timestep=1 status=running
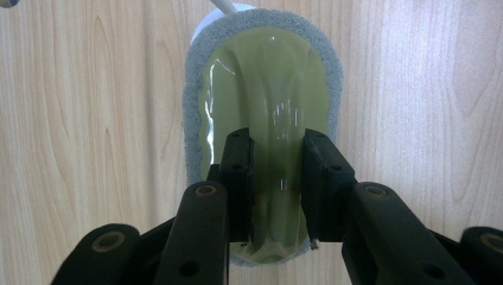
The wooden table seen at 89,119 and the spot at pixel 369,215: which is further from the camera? The wooden table seen at 89,119
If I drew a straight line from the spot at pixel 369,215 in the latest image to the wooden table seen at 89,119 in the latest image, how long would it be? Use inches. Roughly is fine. About 10 inches
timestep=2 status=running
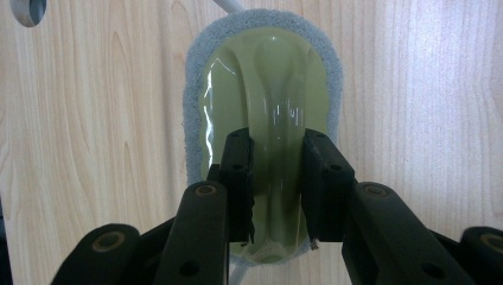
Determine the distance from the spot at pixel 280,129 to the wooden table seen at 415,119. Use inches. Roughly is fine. About 5 inches
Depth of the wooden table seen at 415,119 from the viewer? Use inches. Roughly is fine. About 7 inches
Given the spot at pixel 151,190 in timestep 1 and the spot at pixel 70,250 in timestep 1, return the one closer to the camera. The spot at pixel 151,190 in timestep 1
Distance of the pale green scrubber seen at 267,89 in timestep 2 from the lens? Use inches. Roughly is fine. About 4 inches
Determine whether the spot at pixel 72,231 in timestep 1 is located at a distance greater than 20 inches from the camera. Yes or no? No
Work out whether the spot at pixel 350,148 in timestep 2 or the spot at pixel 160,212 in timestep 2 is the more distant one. The spot at pixel 160,212 in timestep 2
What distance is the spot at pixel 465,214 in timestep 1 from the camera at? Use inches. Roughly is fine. About 7 inches
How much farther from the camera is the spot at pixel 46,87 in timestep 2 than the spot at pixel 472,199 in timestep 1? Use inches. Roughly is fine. 3 inches
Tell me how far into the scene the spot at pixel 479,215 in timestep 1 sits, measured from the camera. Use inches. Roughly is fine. About 7 inches
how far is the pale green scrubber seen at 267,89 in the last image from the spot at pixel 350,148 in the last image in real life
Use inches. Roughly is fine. About 4 inches
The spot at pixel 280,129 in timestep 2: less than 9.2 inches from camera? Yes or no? Yes
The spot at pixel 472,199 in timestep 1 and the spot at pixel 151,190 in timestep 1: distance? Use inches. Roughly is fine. About 10 inches
